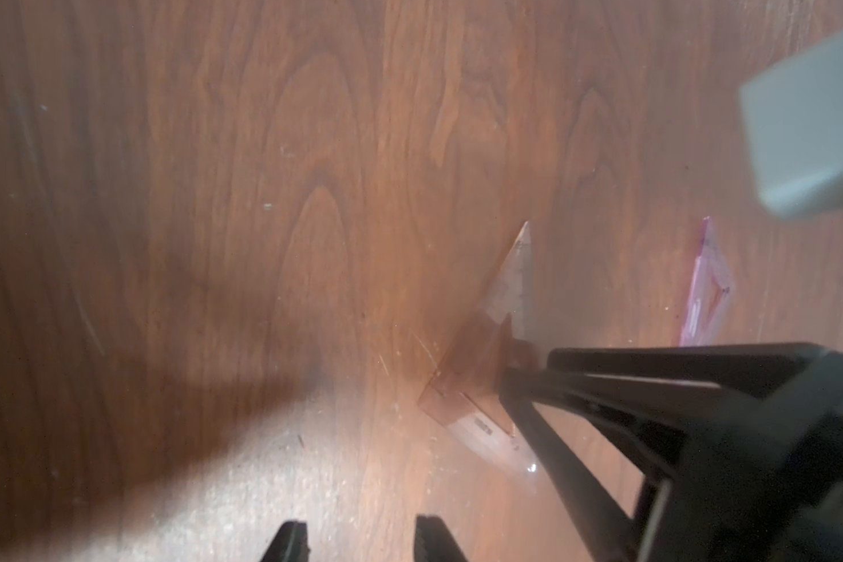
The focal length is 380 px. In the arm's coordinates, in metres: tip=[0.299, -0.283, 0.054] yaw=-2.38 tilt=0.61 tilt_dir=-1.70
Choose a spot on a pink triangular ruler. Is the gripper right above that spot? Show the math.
Pink triangular ruler: at (709, 293)
Going straight down, the gripper lands at: (310, 456)
Gap right in the picture: about 0.266 m
Gap up in the picture: about 0.042 m
Picture right, in the arm's axes = (cos(yaw), sin(yaw)) = (cos(-2.38), sin(-2.38)) = (-0.724, -0.690)
Picture up, in the arm's axes = (-sin(yaw), cos(yaw)) = (0.690, -0.724)
Move = gap right * picture right + gap up * picture up = 0.266 * (-0.724, -0.690) + 0.042 * (0.690, -0.724) = (-0.164, -0.214) m
Goal = tip + move = (0.299, -0.283) + (-0.164, -0.214) = (0.135, -0.497) m
Length of the move = sqrt((-0.164)^2 + (-0.214)^2) = 0.270 m
Lined up (within 0.02 m)? 0.270 >= 0.02, so no
